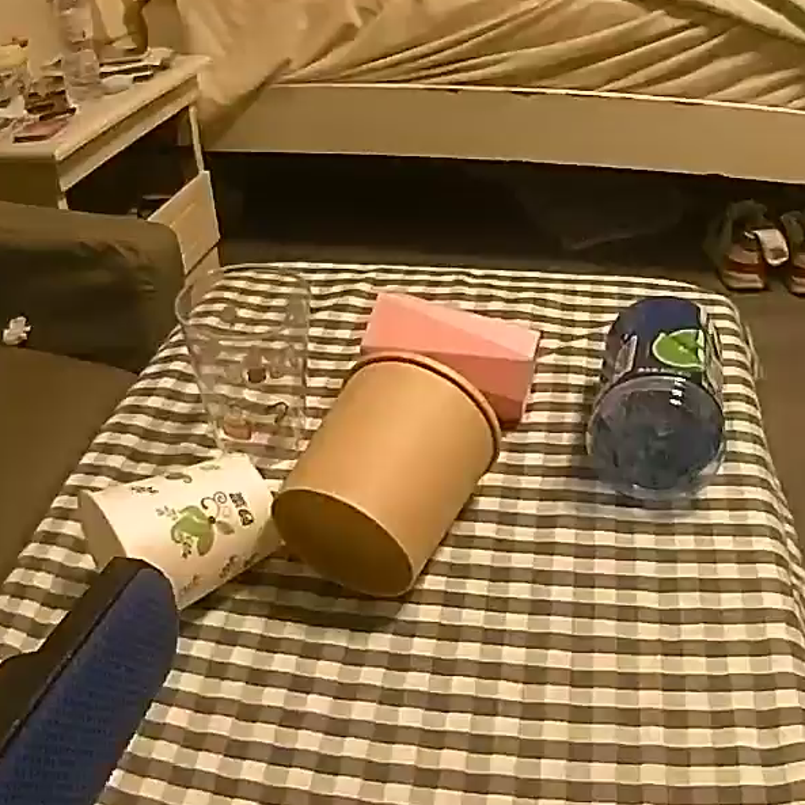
A vertical line starts at the photo's centre and slides sideways. To reach a side edge without ever crossing the blue bottle at 660,412, which way should it slide, left or right? Answer in JSON. Answer: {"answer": "left"}
If the image is split into two equal columns numbered 0 and 1 from the right, which holds the blue bottle at 660,412, column 1 or column 0? Answer in JSON. Answer: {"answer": "column 0"}
